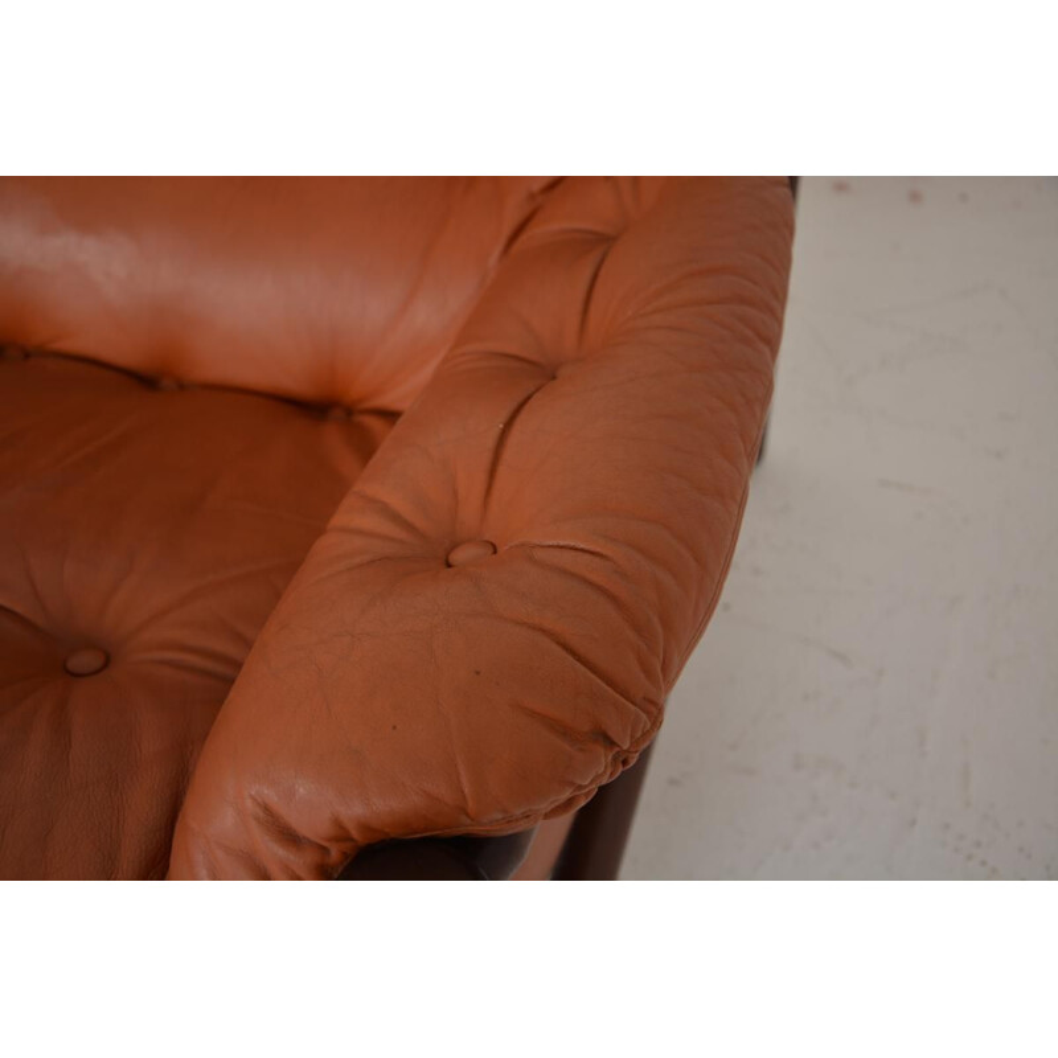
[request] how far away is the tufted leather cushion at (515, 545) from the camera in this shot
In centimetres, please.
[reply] 94.2cm
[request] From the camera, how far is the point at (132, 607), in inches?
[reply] 44.5in
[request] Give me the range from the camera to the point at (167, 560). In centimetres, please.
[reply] 115.0cm
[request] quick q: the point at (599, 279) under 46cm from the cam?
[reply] no
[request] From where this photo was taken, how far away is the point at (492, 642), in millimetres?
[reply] 876mm
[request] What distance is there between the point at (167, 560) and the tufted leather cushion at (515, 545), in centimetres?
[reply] 33.7cm
